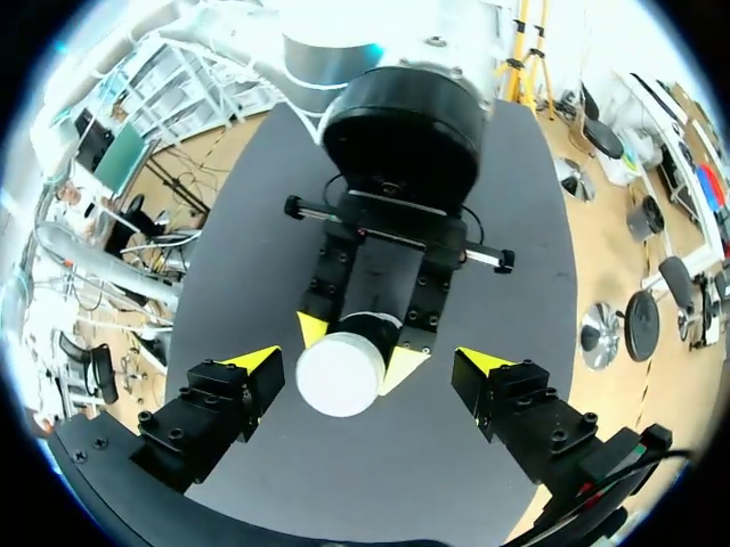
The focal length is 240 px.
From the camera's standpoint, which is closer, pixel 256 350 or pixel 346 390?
pixel 346 390

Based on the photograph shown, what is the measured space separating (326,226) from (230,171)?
1.563ft

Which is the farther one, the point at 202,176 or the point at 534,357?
the point at 202,176

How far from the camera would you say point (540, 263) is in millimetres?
280

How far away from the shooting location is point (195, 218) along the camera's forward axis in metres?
1.497

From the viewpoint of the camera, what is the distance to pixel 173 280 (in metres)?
1.031

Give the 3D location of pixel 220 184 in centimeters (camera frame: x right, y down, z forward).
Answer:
(-117.3, -66.4, 154.0)

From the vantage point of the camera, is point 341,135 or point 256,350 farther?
point 256,350

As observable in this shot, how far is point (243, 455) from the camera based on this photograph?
25.5cm

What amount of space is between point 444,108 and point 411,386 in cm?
28.1

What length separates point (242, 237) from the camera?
0.381m

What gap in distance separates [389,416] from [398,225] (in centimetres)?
24.1

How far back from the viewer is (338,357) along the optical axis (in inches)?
3.87

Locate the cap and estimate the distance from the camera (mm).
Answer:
[340,376], 97 mm

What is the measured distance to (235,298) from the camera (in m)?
0.345

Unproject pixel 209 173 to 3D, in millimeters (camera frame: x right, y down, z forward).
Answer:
(-1408, -831, 1642)

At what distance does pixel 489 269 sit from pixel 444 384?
0.524ft

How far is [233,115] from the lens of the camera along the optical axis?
6.114 ft
